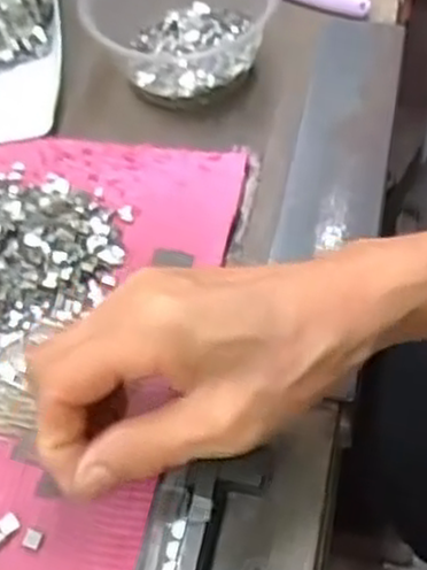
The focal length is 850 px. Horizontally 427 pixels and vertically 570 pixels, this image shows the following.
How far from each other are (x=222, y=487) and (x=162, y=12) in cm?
29.9

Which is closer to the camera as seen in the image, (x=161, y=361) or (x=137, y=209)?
(x=161, y=361)

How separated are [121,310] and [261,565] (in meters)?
0.120

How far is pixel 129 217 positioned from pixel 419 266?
167 millimetres

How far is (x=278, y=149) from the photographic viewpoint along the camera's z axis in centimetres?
44.7

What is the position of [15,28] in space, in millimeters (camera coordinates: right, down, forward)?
(-115, -150, 493)

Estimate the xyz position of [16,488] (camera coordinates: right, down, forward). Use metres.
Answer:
(-0.077, 0.080, 0.343)

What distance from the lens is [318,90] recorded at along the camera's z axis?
0.464 m

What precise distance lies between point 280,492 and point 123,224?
0.492ft

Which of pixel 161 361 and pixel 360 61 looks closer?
pixel 161 361

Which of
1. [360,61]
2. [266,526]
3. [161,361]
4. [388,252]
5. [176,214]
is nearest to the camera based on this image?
[161,361]

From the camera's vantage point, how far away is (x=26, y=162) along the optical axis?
17.55 inches

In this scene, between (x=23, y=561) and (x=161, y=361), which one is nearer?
(x=161, y=361)

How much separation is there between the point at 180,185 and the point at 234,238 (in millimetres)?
40

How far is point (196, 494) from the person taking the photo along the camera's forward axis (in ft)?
1.038

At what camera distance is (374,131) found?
43.7 centimetres

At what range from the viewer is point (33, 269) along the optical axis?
0.393 meters

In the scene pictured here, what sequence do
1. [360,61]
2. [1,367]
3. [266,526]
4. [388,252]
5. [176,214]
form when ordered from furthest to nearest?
1. [360,61]
2. [176,214]
3. [1,367]
4. [266,526]
5. [388,252]

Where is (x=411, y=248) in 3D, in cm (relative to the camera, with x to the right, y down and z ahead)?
(7.3, -1.3, 30.7)

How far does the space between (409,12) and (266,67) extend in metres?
1.074

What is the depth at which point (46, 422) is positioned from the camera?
0.957ft

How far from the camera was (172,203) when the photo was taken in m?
0.423

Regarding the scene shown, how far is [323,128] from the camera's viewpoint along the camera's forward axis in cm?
44.8
